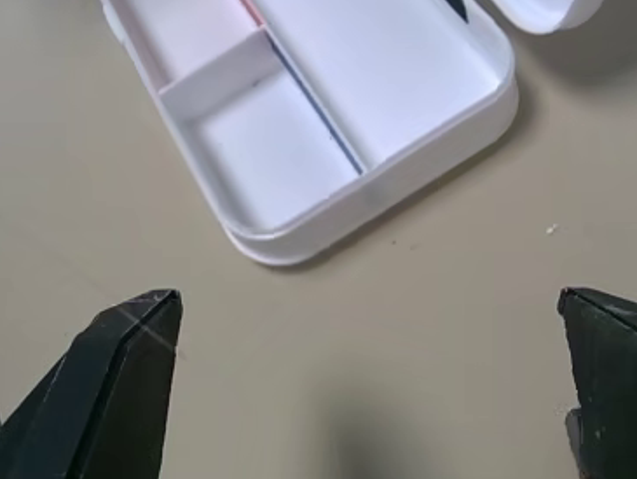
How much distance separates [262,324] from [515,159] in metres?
0.073

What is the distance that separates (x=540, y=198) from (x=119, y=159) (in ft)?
0.388

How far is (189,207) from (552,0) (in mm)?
103

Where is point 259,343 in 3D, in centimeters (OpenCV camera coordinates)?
(-1.4, 2.5, 16.4)

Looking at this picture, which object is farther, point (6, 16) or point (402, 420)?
point (6, 16)

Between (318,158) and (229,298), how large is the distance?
0.042m

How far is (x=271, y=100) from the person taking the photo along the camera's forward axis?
19.1 centimetres

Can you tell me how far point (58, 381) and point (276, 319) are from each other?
8.1cm

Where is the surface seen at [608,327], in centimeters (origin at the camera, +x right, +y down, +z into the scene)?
(4.5, 1.4, 10.5)

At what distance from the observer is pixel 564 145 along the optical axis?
16.4 centimetres

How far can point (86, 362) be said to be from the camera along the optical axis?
0.092 m

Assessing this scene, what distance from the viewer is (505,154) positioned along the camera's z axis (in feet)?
0.549

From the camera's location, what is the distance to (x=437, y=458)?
14.2 centimetres

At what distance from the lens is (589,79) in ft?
0.555

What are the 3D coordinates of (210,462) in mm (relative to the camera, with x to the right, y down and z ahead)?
(-25, 51, 155)

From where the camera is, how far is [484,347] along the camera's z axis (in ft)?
0.488

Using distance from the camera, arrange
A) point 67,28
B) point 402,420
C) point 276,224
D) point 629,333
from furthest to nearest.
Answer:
point 67,28
point 276,224
point 402,420
point 629,333

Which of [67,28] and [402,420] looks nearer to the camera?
[402,420]

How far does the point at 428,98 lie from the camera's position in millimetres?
174

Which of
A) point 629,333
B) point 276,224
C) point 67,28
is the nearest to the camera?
point 629,333

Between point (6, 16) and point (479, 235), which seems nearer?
point (479, 235)

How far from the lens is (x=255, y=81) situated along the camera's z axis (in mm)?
195
